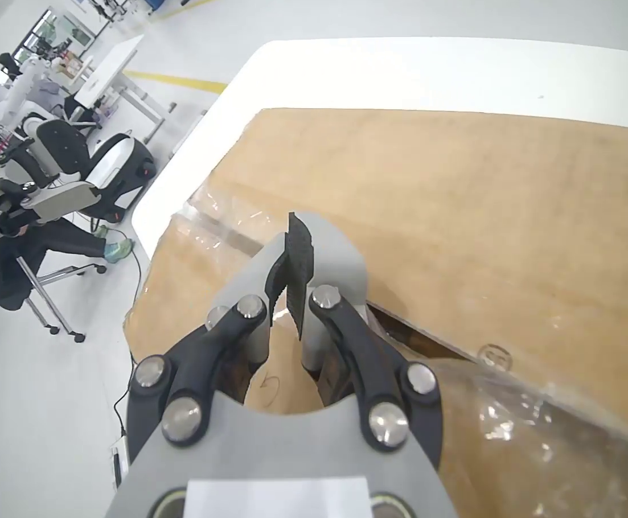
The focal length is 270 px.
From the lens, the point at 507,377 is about 9.5 cm away.
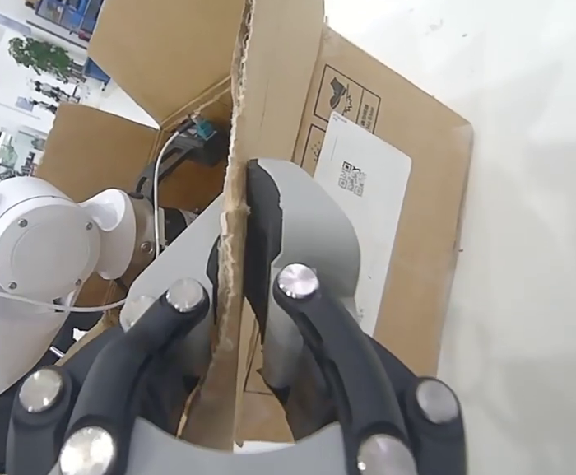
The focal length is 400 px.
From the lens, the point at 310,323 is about 8.3 cm away.
